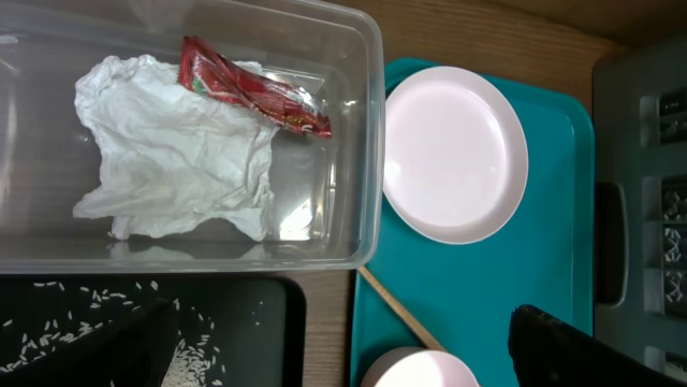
> how much do we shift the wrist sideways to center the fingers on the plate seen at 456,161
Use millimetres.
124 millimeters to the right
> Which of the white bowl seen at 411,367 or the teal serving tray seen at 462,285 is nearest the gripper's fingertips?
the white bowl
> Would the hand remain short of the plate seen at 456,161 following a 600 millimeters forward move along its axis?
no
